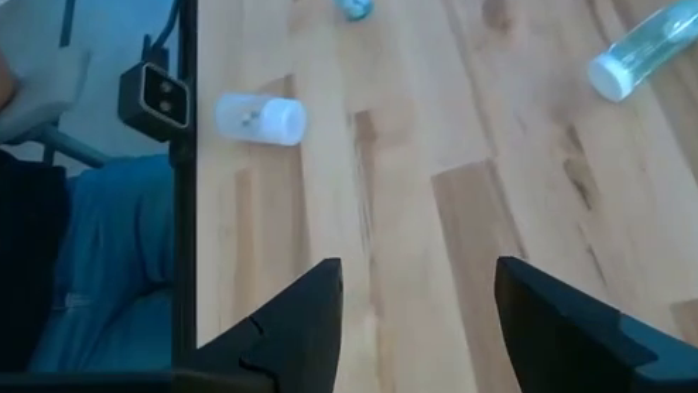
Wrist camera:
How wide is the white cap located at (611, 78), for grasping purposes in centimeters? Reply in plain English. Somewhere near 2.7 cm.
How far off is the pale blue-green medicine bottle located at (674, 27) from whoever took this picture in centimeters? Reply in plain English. I'd estimate 23.9 cm.
